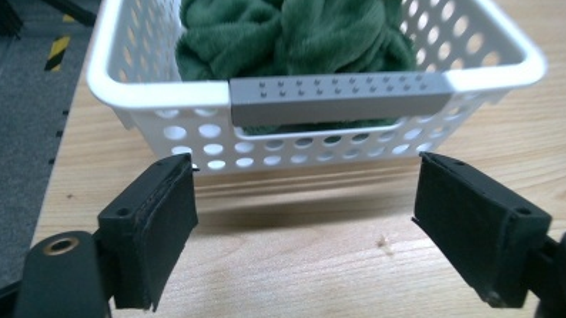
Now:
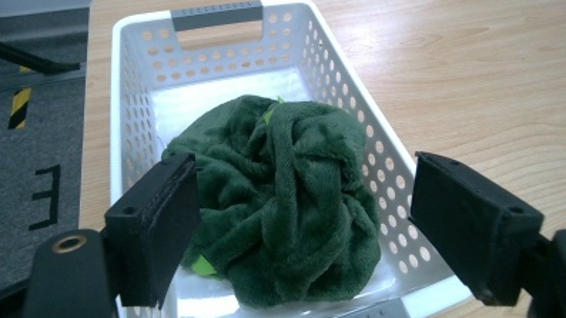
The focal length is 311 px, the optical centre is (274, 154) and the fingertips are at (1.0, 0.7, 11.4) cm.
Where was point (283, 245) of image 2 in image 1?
[303, 26]
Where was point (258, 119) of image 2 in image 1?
out of view
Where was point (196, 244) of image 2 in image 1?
[202, 62]
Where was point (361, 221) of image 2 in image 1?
[396, 49]
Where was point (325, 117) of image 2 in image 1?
out of view
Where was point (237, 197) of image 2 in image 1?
[257, 17]
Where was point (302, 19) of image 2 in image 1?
out of view
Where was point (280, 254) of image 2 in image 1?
[299, 36]
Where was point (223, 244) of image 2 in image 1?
[235, 46]
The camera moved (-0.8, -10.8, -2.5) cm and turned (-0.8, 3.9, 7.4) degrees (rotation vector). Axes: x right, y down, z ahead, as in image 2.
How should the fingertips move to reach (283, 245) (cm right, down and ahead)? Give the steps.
In image 1: (303, 26)
Lens distortion: small
Without the rotation = (303, 26) rotated by (0.8, -3.9, -7.4) degrees = (265, 20)
Disparity in y = 20 - 245 = -225 px
Pixels from centre = 20 - 154 = -134 px
Depth = (focal length × move down - pixels from centre × move ahead) / disparity = (311 × (-10.8) - (-134) × (-2.5)) / (-225) = (-3358.8 - 335) / (-225) = -3693.8 / (-225) = 16.4 cm
Right of the camera = (x - centre x) × depth / focal length = (283 - 274) × 16.4 / 311 = 0.5 cm
Down from the camera = (y - centre y) × depth / focal length = (245 - 154) × 16.4 / 311 = 4.8 cm
Offset = (right, down, depth) - fingertips = (0.5, 4.8, 16.4) - (1.0, 0.7, 11.4) = (-0.5, 4.1, 5.0) cm
Would the fingertips close on that exact spot? no
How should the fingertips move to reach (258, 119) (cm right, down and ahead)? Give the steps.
In image 1: out of view, so can't triangulate
Estimated depth ≈ 21.9 cm
Right of the camera = (x - centre x) × depth / focal length = (258 - 274) × 21.9 / 311 = -1.1 cm
Down from the camera = (y - centre y) × depth / focal length = (119 - 154) × 21.9 / 311 = -2.5 cm
Offset = (right, down, depth) - fingertips = (-1.1, -2.5, 21.9) - (1.0, 0.7, 11.4) = (-2.1, -3.2, 10.5) cm
Would the fingertips close on that exact spot? no
